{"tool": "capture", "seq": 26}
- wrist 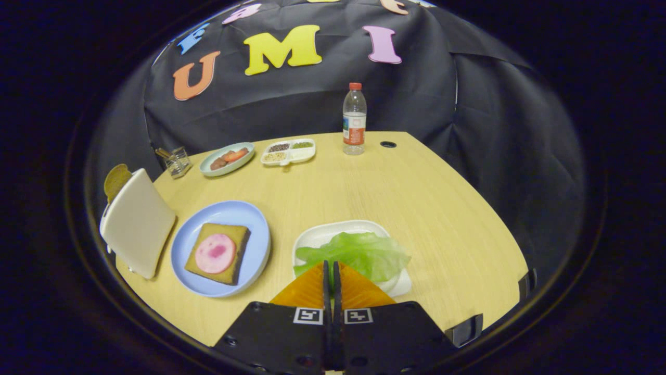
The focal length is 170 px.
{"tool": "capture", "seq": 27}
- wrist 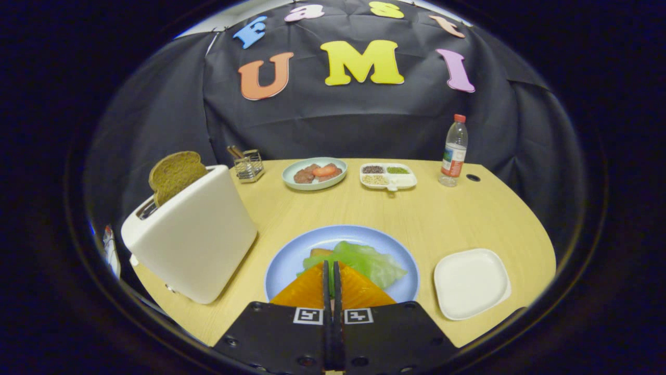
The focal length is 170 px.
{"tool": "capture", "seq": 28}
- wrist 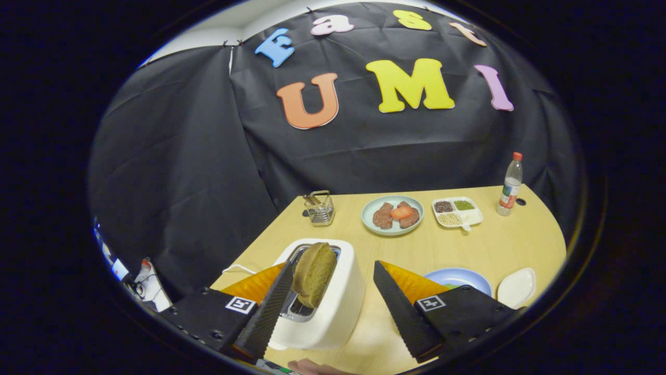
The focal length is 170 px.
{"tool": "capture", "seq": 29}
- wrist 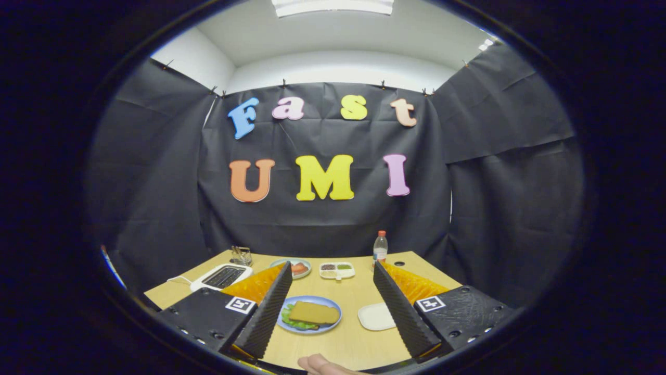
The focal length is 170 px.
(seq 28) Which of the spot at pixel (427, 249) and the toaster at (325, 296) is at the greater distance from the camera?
The spot at pixel (427, 249)
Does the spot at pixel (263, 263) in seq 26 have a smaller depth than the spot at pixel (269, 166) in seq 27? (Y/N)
Y
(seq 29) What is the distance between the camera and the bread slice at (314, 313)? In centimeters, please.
35.7 centimetres
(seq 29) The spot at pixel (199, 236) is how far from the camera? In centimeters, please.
80.6 centimetres
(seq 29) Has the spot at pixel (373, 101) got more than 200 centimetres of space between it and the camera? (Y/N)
N
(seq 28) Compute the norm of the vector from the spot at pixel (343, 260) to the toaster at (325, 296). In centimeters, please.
6.5 centimetres
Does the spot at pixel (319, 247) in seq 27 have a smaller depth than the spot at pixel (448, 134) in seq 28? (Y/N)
Y
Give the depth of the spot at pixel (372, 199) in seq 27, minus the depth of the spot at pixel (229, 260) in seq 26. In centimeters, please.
22.3 centimetres
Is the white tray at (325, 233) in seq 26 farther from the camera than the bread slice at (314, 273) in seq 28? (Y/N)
Y
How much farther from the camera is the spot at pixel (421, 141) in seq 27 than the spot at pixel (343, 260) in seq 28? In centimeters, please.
48.0 centimetres
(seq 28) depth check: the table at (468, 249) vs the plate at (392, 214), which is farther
The plate
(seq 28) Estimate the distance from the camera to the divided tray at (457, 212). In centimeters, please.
42.7 centimetres
